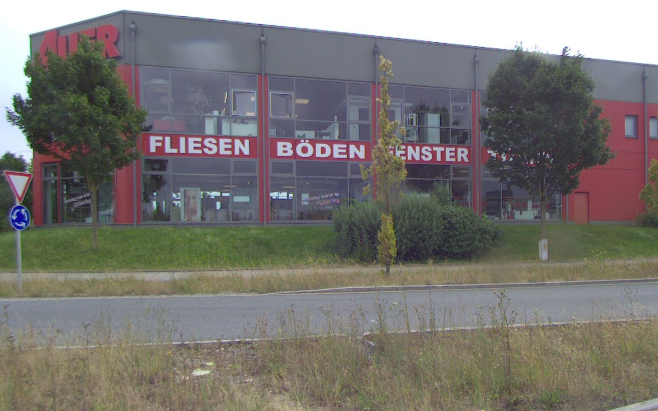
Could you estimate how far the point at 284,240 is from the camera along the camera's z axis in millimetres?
20332

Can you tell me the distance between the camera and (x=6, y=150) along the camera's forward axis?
4341 centimetres

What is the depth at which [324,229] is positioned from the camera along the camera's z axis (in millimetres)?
23392

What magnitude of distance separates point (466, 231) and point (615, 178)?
61.7 feet

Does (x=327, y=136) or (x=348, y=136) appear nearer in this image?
(x=327, y=136)

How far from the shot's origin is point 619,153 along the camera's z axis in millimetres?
32803

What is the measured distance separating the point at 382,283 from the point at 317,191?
1743 centimetres

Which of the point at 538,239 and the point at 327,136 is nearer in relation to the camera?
the point at 538,239

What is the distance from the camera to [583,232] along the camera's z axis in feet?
87.0

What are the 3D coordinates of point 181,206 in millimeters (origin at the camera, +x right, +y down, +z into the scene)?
(-8309, 96, 26886)

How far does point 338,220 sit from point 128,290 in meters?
10.5

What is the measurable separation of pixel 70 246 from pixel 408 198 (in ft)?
44.1

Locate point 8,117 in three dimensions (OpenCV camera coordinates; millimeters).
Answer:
(-11863, -3133, 17944)

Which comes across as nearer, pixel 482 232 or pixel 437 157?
pixel 482 232

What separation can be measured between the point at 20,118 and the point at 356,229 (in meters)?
13.0

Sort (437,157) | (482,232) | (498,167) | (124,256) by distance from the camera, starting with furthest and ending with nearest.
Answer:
1. (437,157)
2. (498,167)
3. (482,232)
4. (124,256)

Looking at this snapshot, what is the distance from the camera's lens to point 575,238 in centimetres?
2516

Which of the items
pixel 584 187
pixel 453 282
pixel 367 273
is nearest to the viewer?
pixel 453 282

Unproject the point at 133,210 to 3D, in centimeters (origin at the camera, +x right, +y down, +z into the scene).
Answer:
(-1011, 29, 2470)

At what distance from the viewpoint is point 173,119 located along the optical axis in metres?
25.8

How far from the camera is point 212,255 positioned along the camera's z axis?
17928 millimetres

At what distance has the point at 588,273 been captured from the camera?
550 inches

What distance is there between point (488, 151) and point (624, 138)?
1090 centimetres
